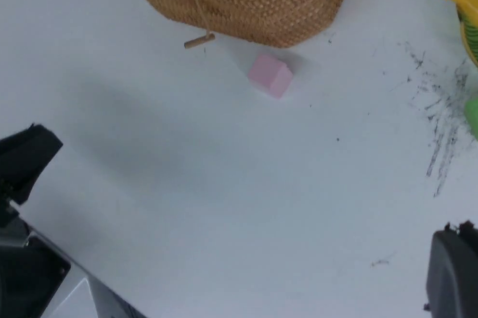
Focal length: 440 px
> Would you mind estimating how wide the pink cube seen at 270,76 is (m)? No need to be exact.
Around 0.05 meters.
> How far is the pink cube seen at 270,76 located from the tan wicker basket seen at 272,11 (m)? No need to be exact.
Around 0.07 meters.
